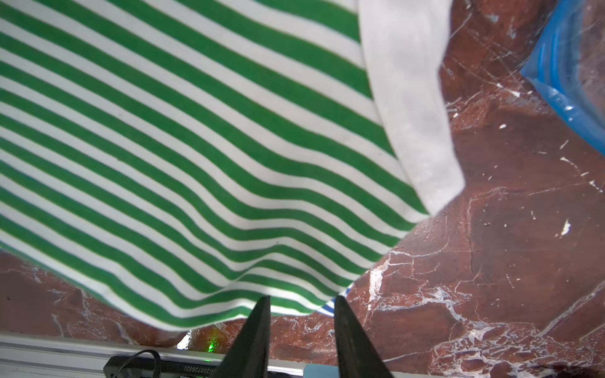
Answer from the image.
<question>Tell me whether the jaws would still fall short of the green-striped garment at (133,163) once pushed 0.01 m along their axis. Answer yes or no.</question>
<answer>yes</answer>
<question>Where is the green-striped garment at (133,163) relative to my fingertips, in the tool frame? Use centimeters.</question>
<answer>7.3 to the left / 5.5 up / 2.5 forward</answer>
